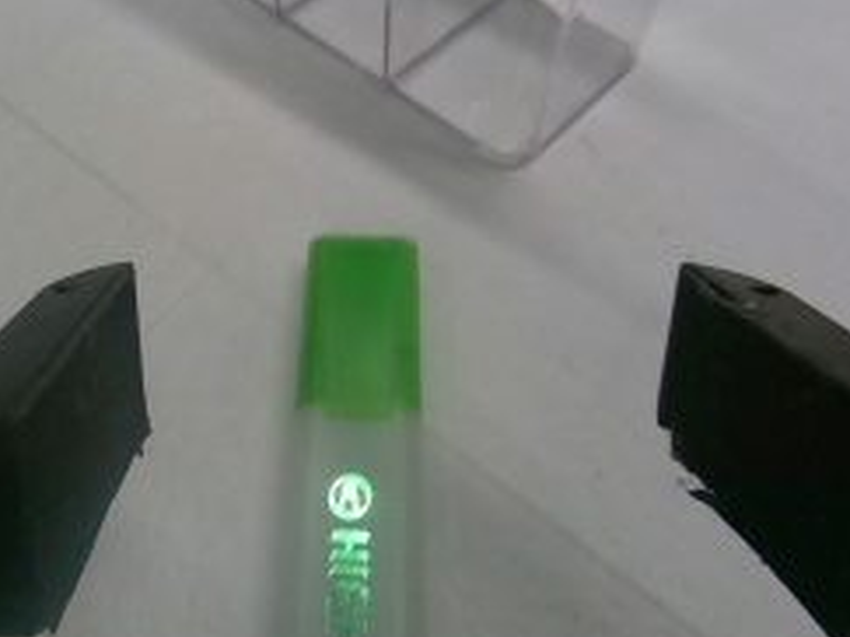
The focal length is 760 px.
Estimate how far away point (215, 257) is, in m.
0.180
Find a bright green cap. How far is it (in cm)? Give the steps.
Location: (358, 362)
Edges: (306, 327), (418, 327)
Span in the image = 418 - 306 = 112 px
Physical span ~ 2.2 cm
Depth = focal length * physical span / span in the image = 760 * 2.2 / 112 = 14.9 cm
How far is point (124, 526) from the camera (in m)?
0.147
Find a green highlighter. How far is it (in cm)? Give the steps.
Location: (358, 565)
Edges: (306, 462), (418, 462)
Span in the image = 418 - 306 = 112 px
Physical span ~ 2.0 cm
Depth = focal length * physical span / span in the image = 760 * 2.0 / 112 = 13.6 cm
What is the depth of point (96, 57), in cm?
21.9
